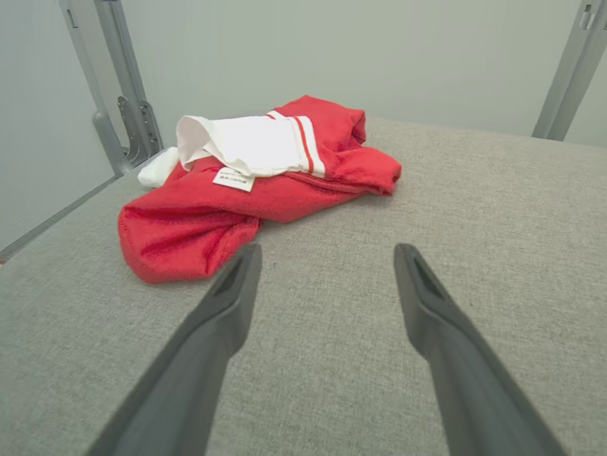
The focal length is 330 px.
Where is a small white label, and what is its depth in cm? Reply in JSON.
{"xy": [233, 179], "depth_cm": 22.9}
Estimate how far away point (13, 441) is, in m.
0.155
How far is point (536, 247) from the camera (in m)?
0.238
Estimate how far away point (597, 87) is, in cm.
61.9
